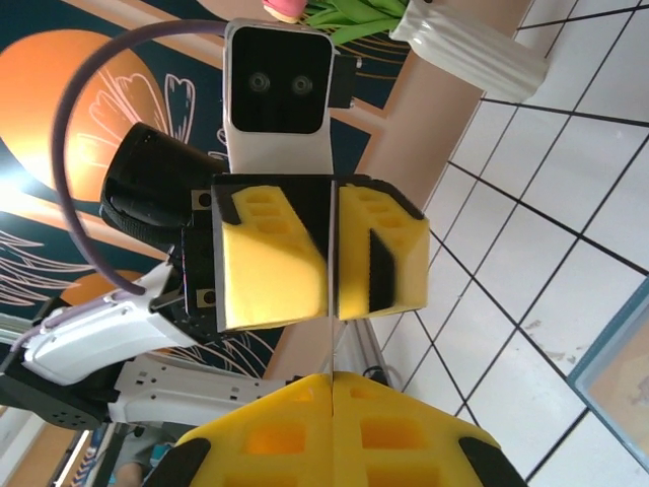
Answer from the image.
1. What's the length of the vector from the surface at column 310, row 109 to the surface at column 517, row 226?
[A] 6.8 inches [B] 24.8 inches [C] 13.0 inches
[C] 13.0 inches
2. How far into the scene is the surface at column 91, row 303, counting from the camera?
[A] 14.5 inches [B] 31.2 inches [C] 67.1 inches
[A] 14.5 inches
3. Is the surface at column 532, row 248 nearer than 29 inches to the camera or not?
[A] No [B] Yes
[B] Yes
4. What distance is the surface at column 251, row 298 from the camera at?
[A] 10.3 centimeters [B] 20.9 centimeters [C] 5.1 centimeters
[A] 10.3 centimeters
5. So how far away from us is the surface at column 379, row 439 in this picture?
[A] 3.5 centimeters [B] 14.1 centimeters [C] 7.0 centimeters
[C] 7.0 centimeters
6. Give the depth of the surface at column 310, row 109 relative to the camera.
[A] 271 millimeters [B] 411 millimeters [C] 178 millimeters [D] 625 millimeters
[C] 178 millimeters
